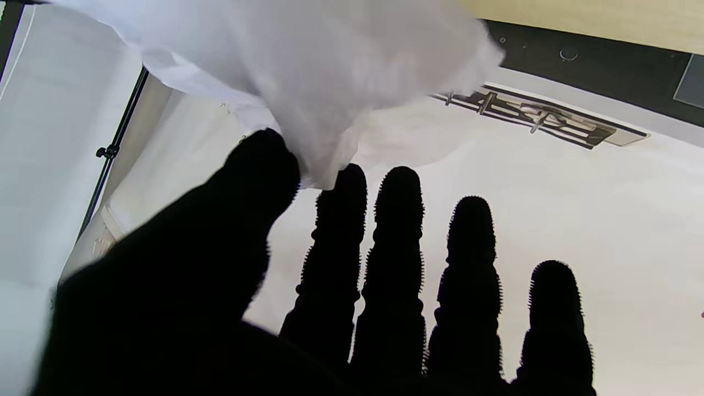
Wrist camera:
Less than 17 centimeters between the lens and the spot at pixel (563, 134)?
No.
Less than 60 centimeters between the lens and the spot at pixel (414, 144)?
Yes.
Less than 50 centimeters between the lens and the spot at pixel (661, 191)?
Yes.
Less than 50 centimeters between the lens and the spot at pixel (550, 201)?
Yes.
